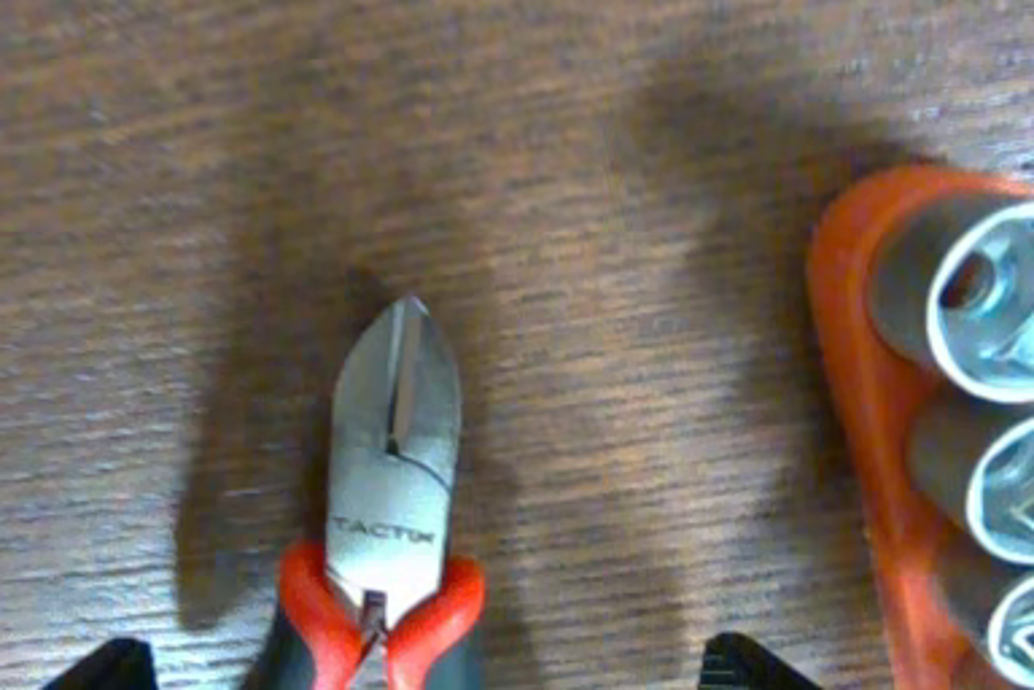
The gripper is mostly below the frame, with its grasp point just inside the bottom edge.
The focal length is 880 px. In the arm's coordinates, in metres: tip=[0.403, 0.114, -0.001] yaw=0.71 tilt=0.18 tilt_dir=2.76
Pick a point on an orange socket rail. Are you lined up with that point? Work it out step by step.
Orange socket rail: pixel (881, 386)
Going straight down, the gripper lands at: (423, 682)
Error right in the picture ≈ 0.041 m
Error up in the picture ≈ 0.036 m
Picture right, in the arm's axes = (cos(yaw), sin(yaw)) = (cos(0.71), sin(0.71)) = (0.758, 0.652)
Picture up, in the arm's axes = (-sin(yaw), cos(yaw)) = (-0.652, 0.758)
Move = error right × picture right + error up × picture up = 0.041 × (0.758, 0.652) + 0.036 × (-0.652, 0.758) = (0.008, 0.054) m
New position = tip + move = (0.403, 0.114) + (0.008, 0.054) = (0.411, 0.168) m
Distance to move = √(0.008² + 0.054²) = 0.055 m
Lined up (within 0.02 m)? 0.055 ≥ 0.02, so no
